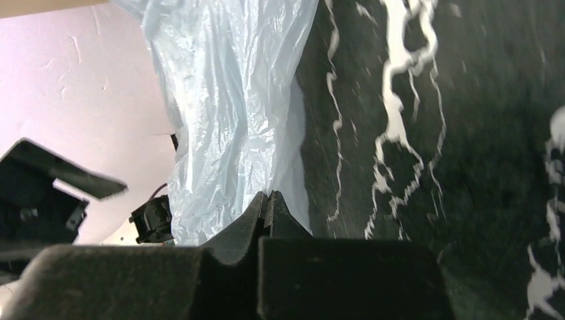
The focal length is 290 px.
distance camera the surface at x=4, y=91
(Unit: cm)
61.5 cm
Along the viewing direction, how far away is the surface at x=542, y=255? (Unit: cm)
8.5 cm
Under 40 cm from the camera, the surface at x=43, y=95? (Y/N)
N
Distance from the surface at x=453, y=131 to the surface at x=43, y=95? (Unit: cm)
83.1 cm
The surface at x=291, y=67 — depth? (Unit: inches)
6.3 in
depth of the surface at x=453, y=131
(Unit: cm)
9.5 cm
